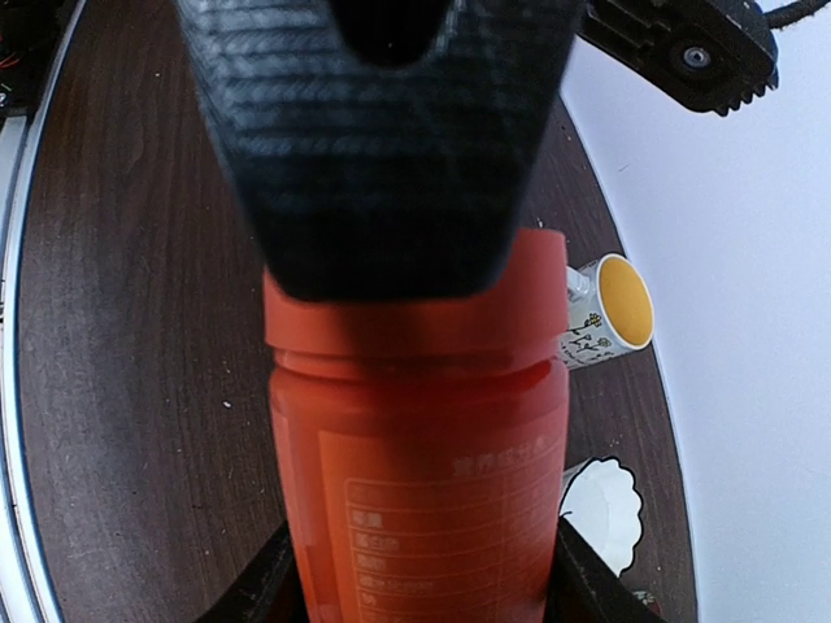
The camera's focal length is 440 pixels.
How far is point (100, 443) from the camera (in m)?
0.230
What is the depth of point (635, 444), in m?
0.489
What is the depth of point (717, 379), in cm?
51.1
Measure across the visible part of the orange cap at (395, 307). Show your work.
Real size ≈ 4.2 cm
Opposite edges: (266, 328), (565, 281)
Size in the image = sqrt((565 - 266)^2 + (328 - 281)^2) = 303 px
